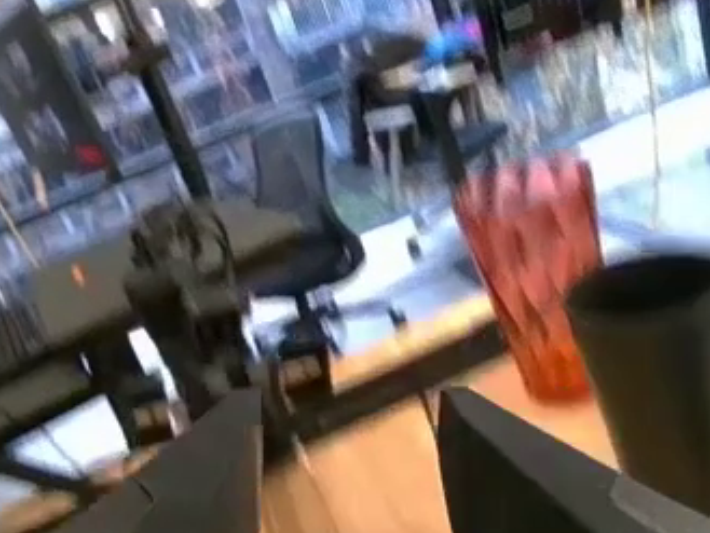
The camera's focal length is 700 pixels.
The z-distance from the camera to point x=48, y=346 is 46.0 in.
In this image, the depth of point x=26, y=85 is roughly 47.9 in.
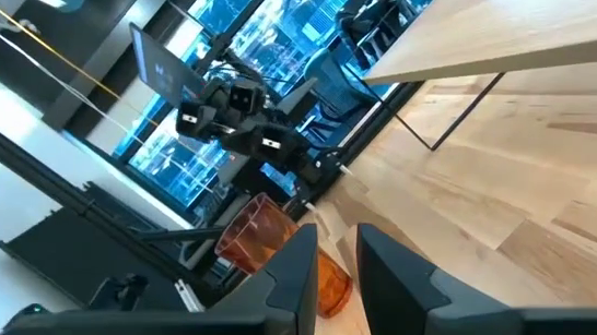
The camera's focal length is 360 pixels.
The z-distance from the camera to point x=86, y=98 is 141.2 in.
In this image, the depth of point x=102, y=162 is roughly 146.1 in.
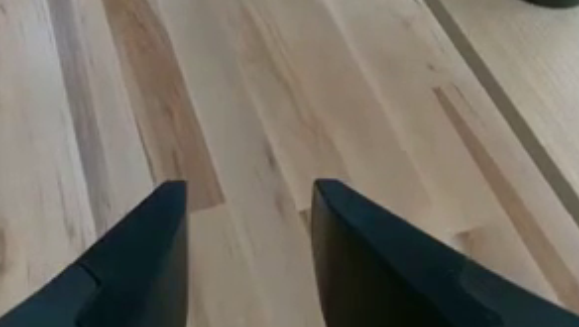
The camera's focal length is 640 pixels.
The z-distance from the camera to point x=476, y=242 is 17.7 in.
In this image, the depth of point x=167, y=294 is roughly 3.1 in.
